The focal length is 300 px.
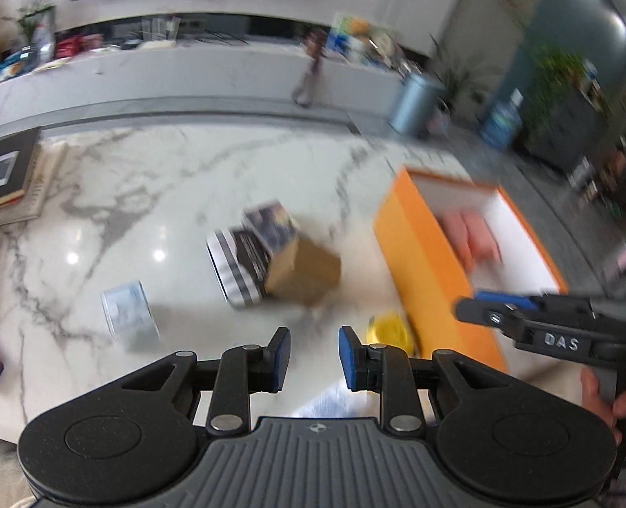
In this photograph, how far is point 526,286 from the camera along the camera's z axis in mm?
394

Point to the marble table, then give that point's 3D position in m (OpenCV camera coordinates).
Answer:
[173, 202], at (-0.202, -0.077, 0.410)

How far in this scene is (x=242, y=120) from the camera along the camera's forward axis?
1.413 meters

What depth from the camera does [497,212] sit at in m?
0.448

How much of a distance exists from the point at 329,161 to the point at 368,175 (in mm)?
81

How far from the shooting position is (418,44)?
154.7 centimetres

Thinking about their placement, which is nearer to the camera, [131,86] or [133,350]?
[133,350]

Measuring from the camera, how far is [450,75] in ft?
5.656

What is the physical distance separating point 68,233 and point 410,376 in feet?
1.481

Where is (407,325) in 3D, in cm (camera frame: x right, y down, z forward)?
(12.0, 9.0, 36.9)

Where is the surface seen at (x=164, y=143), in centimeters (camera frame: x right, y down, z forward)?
(-27.4, -20.6, 49.5)

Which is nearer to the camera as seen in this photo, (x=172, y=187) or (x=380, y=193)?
(x=172, y=187)

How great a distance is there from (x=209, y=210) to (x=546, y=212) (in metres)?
2.137

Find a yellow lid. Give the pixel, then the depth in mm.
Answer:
[387,332], 326 mm

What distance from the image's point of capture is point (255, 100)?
1.587m

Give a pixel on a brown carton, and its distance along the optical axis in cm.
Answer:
[304, 271], 29.9 cm

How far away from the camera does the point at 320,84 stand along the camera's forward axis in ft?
5.208

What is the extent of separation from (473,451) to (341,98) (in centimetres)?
191.5

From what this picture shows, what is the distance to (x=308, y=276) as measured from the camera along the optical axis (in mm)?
300

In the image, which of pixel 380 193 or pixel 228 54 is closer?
pixel 380 193

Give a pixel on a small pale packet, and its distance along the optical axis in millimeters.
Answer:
(128, 312), 252 millimeters
